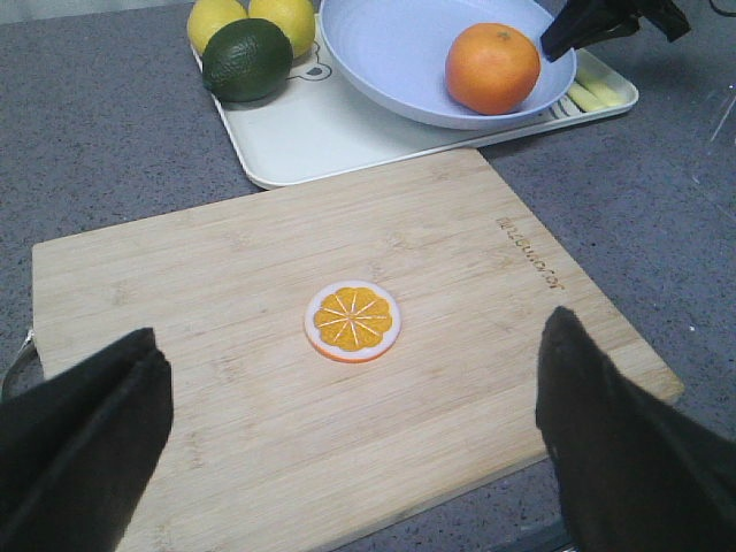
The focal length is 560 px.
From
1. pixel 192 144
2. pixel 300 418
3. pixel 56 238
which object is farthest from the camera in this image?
pixel 192 144

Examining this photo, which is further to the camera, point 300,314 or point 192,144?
point 192,144

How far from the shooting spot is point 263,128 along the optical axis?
48.9cm

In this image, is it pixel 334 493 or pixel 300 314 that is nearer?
pixel 334 493

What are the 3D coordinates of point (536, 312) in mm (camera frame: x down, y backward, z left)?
(38, -345, -102)

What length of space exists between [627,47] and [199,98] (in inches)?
17.99

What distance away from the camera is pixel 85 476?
75 millimetres

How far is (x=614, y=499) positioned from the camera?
8.2 centimetres

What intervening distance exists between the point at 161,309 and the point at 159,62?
0.326 m

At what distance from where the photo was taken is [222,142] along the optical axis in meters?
0.473

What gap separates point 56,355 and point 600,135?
0.449m

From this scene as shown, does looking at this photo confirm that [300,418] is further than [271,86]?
No

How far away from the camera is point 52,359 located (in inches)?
12.15

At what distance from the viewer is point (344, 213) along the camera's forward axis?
400 millimetres

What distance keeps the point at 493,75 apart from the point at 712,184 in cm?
19.6

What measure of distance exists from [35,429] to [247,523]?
215mm

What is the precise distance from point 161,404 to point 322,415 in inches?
8.02

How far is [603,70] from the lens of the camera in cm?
56.4

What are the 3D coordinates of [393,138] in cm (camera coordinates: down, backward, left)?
(-9.7, -48.7, -2.2)

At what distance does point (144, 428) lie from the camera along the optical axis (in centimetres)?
9.3

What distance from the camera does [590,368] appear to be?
89mm

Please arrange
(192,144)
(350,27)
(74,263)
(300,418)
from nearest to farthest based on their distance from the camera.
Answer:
(300,418) → (74,263) → (192,144) → (350,27)

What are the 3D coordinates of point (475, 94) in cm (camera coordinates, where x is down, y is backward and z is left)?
(-12.8, -46.4, -8.8)
